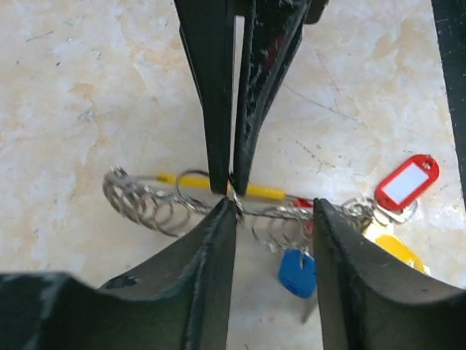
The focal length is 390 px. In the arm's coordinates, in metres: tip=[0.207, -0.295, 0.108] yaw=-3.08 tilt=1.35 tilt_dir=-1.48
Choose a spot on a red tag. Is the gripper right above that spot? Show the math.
Red tag: at (417, 174)
Spot straight below the gripper: (293, 259)
Error right in the image ≈ 0.082 m
Error up in the image ≈ 0.058 m
Image right, in the arm's axes = (cos(yaw), sin(yaw)) = (cos(-3.08), sin(-3.08)) = (-0.998, -0.062)
Image up, in the arm's axes = (-sin(yaw), cos(yaw)) = (0.062, -0.998)
Move = error right × image right + error up × image up = 0.082 × (-0.998, -0.062) + 0.058 × (0.062, -0.998) = (-0.078, -0.063) m
Goal = tip + move = (0.207, -0.295) + (-0.078, -0.063) = (0.129, -0.358) m
Distance to move = √((-0.078)² + (-0.063)²) = 0.100 m
Lined up (within 0.02 m)? 0.100 ≥ 0.02, so no
